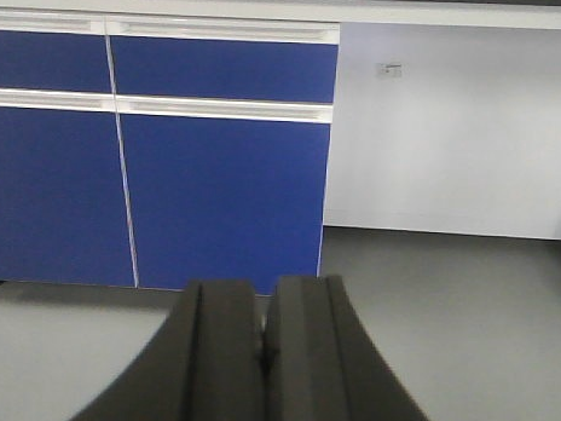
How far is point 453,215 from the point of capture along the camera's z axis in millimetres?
1542

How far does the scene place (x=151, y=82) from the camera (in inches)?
39.52

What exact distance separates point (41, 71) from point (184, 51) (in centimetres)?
25.7

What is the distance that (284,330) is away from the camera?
95mm

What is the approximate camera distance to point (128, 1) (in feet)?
3.038

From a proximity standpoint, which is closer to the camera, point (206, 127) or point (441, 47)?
point (206, 127)

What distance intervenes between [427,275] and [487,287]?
13.7 centimetres

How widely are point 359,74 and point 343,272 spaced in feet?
1.558

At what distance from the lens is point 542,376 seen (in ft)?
4.029

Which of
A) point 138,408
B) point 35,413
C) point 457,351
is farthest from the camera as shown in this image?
point 457,351

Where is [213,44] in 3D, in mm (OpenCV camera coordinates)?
(-110, -273, 960)

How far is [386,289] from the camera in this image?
4.615 ft

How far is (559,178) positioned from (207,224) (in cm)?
87.3

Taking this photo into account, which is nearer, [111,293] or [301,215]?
[301,215]

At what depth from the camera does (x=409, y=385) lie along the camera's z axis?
120.3 centimetres

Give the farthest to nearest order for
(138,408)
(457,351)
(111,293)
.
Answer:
(111,293), (457,351), (138,408)

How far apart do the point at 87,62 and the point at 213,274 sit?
1.606 feet

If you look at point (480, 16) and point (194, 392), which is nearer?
point (194, 392)

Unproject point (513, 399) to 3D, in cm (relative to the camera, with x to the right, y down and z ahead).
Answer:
(44.1, 35.8, 118.1)

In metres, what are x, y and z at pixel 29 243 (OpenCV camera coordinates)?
(-0.514, 0.068, 1.217)

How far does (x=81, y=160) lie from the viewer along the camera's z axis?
109.8cm

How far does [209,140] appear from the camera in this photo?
1.056 metres

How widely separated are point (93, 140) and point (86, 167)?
0.060m
